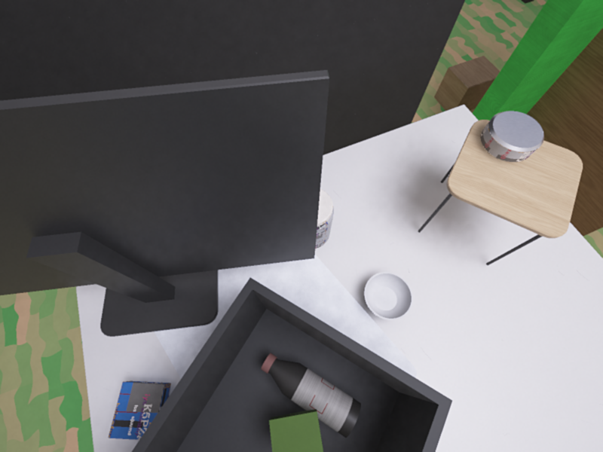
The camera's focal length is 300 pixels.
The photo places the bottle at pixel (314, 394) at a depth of 46.5 cm.
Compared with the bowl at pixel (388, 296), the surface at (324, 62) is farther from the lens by 10.2 cm.
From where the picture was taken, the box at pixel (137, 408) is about 48.6 cm away.
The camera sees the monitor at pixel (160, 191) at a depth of 29.1 cm.
